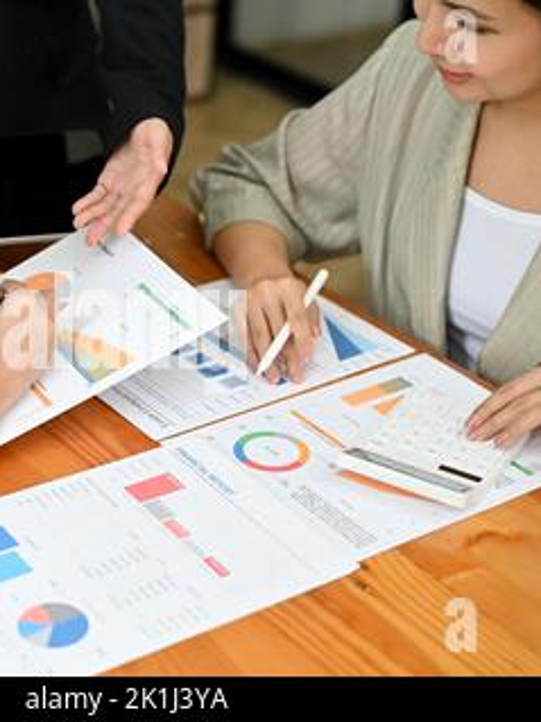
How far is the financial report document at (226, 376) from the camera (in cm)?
120.1
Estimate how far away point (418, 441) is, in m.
1.052
